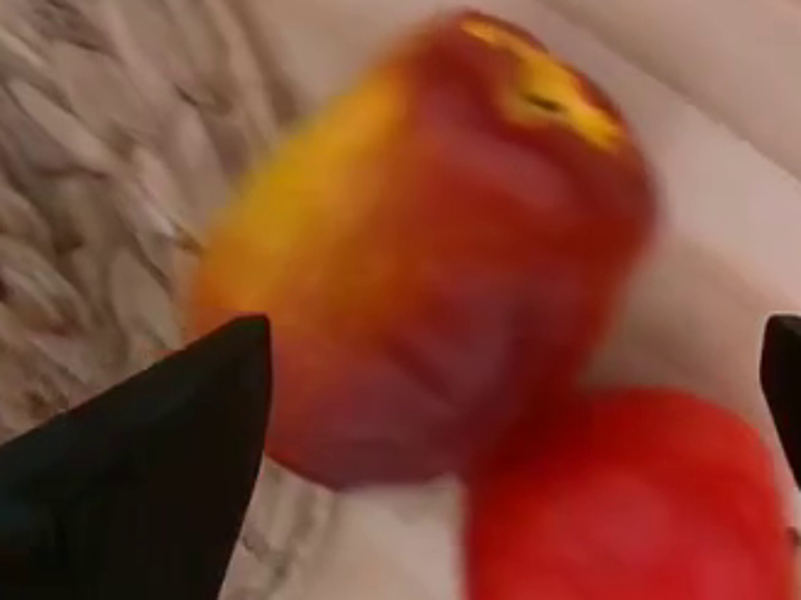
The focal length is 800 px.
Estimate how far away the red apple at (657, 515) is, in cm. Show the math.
Actual size ≈ 5.9 cm
Edge pixels: (466, 515), (785, 515)
Size in pixels = 785 − 466 = 319 px
Distance from the camera = focal length × actual size / size in pixels = 800 × 5.9 / 319 = 14.8 cm
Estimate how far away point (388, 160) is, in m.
0.124
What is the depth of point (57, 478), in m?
0.062
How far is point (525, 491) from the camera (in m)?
0.146
